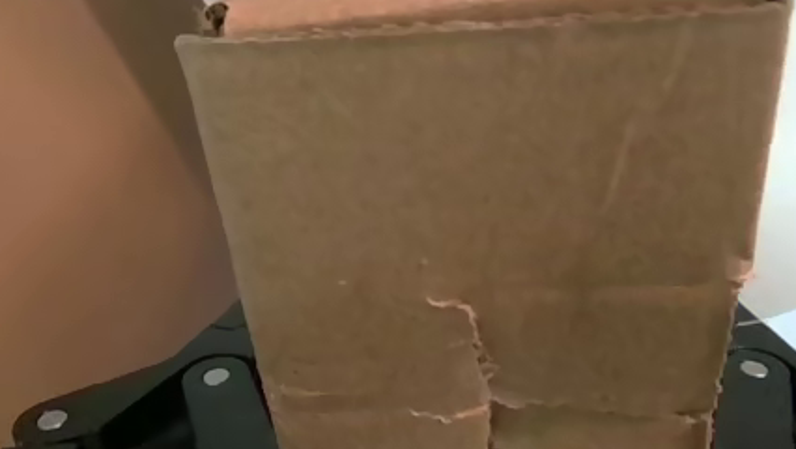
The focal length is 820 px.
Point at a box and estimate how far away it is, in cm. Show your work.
Position in the image: (486, 66)
Edge pixels: (204, 147), (756, 226)
Size in pixels = √((756 - 204)² + (226 - 147)²) = 558 px
Real size ≈ 5.2 cm
Depth = focal length × real size / size in pixels = 820 × 5.2 / 558 = 7.6 cm
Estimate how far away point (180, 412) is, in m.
0.12
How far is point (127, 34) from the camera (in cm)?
33.5
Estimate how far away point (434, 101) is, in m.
0.07
